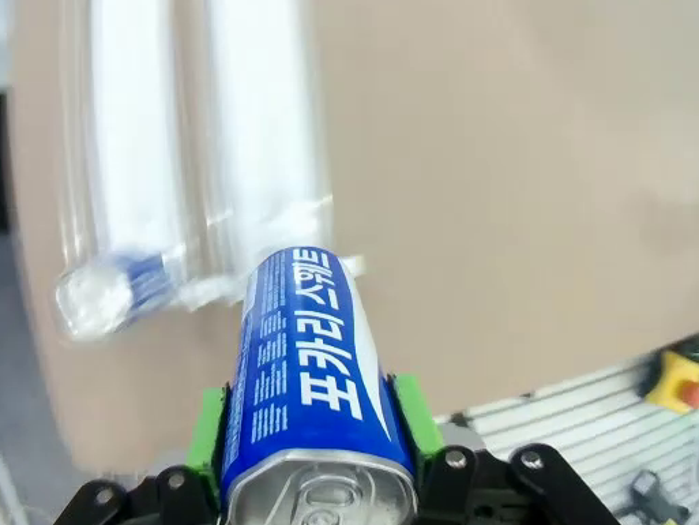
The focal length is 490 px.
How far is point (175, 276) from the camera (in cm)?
42.2
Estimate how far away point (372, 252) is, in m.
0.432
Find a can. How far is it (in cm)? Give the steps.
Pixel: (101, 296)
Edges: (95, 257), (128, 322)
Apparent size = sqrt((128 - 95)^2 + (322 - 257)^2) = 73 px
Real size: about 4.5 cm
Depth = focal length * real size / apparent size = 490 * 4.5 / 73 = 30.2 cm
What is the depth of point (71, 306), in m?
0.289
